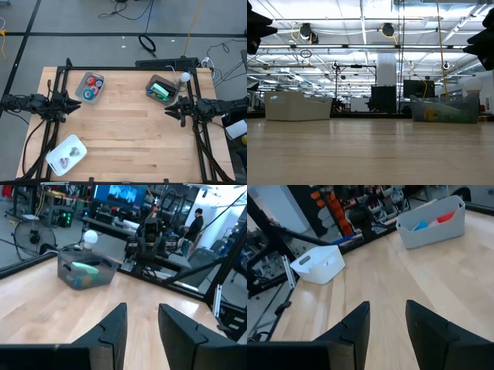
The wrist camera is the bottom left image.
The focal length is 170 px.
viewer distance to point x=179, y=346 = 0.07 meters
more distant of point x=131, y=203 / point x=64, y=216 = point x=64, y=216
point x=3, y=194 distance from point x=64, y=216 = 1.65 meters
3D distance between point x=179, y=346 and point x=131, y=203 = 1.42 meters
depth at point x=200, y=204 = 4.54 meters
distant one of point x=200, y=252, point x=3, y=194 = point x=3, y=194
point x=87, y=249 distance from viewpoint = 0.71 meters
